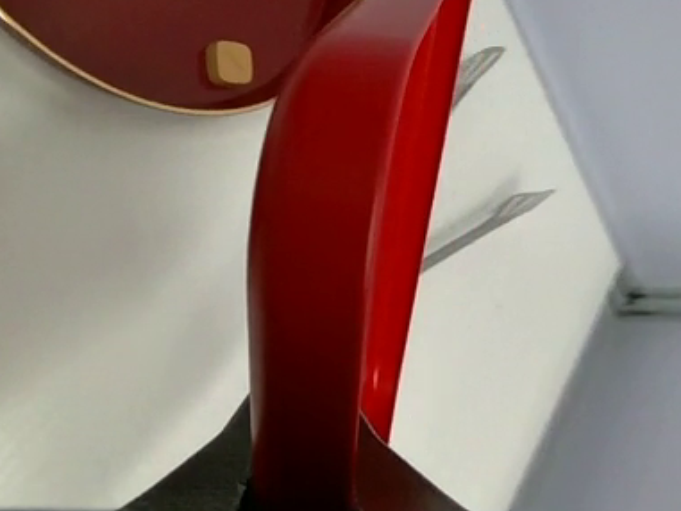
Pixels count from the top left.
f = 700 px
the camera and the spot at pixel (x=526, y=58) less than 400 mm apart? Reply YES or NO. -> NO
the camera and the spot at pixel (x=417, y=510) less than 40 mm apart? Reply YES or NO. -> NO
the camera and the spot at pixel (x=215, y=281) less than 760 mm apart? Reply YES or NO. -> YES
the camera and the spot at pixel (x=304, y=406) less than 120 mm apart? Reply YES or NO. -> YES
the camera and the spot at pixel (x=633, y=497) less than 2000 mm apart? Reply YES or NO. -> YES
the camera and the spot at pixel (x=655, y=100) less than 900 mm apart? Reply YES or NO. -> YES
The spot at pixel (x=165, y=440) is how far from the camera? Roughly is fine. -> about 388 mm
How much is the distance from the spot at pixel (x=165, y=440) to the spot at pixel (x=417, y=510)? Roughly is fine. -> about 334 mm
